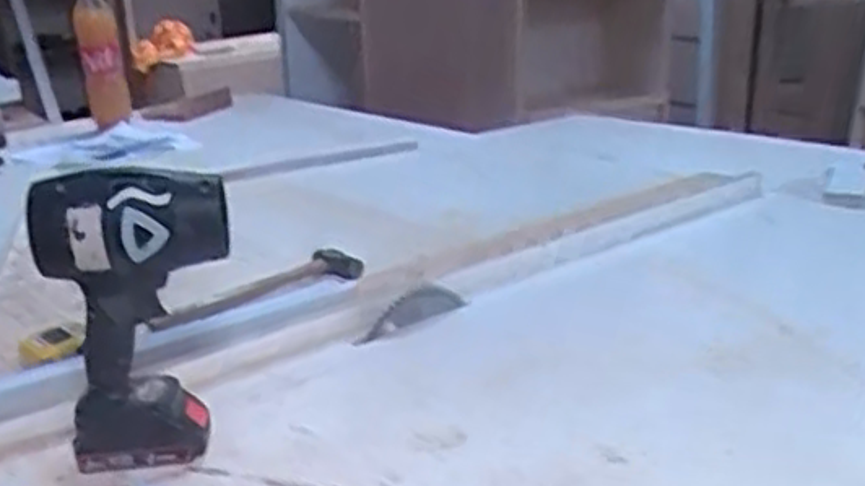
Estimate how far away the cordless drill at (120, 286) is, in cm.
84.0
